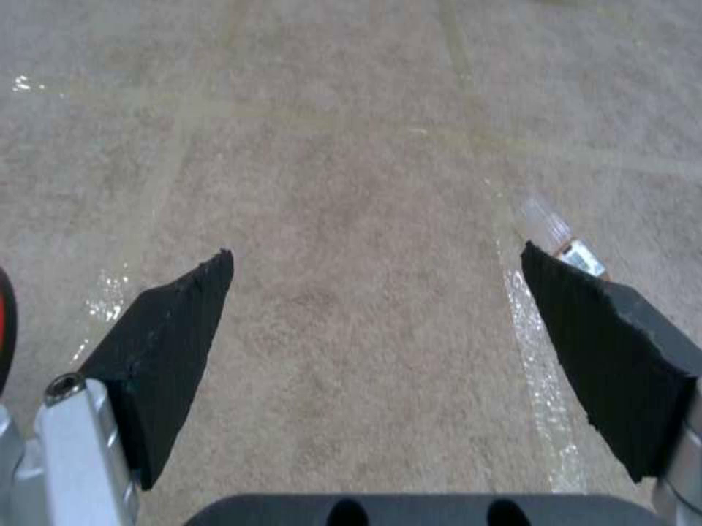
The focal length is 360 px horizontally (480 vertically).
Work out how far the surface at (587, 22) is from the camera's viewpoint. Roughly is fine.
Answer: 103 centimeters
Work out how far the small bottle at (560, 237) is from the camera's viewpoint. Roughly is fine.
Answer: 57 centimeters
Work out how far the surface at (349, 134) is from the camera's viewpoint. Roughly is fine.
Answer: 66 centimeters
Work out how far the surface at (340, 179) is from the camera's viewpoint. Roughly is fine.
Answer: 60 centimeters
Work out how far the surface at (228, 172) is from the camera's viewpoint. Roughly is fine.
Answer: 58 centimeters
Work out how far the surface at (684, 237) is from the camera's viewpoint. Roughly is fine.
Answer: 60 centimeters
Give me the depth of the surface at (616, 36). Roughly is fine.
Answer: 100 centimeters
